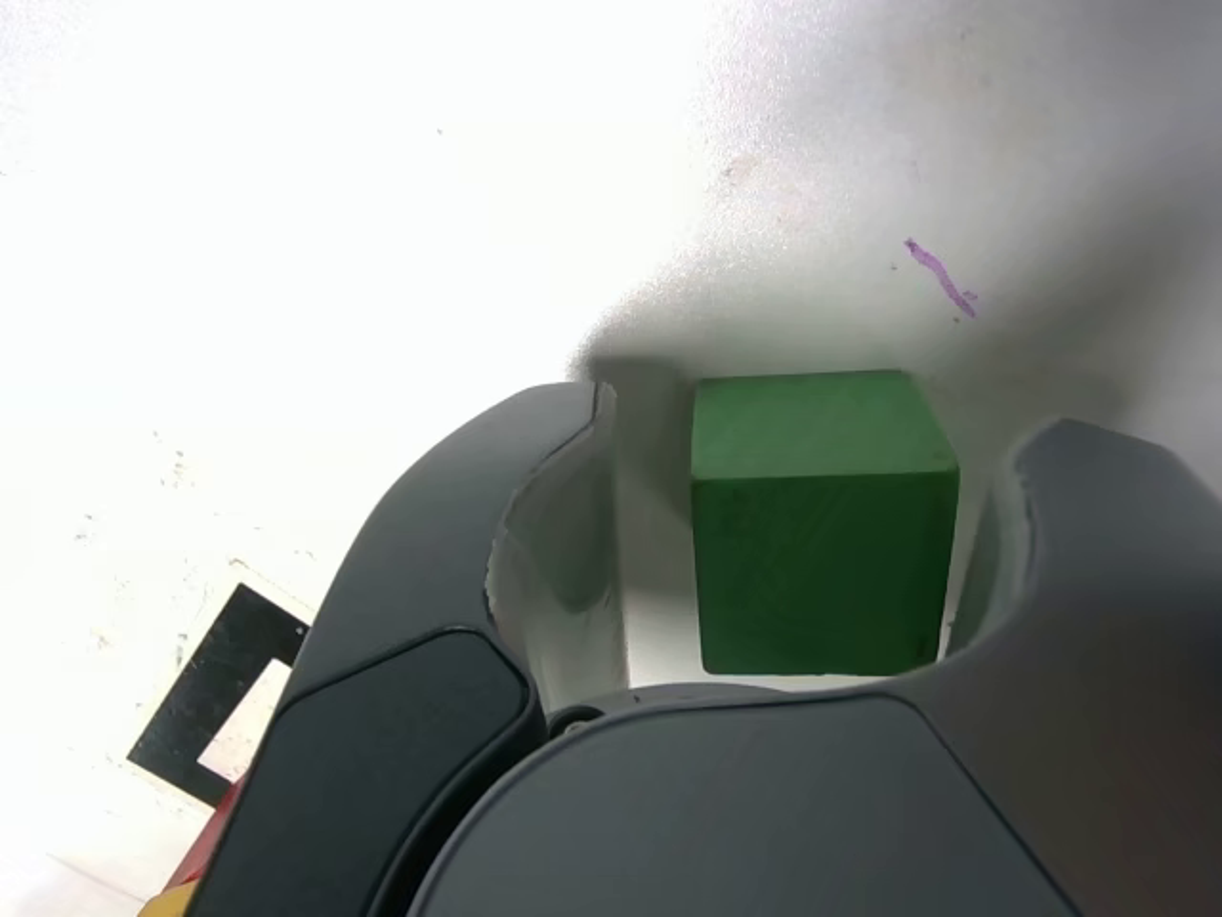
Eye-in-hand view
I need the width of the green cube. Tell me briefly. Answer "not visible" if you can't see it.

The width across the green cube works out to 3.9 cm.

